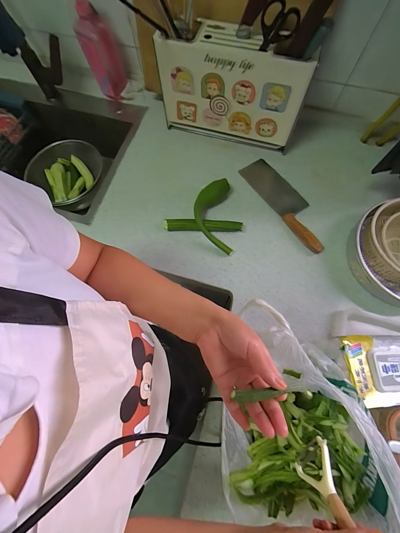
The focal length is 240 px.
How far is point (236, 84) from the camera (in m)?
0.57
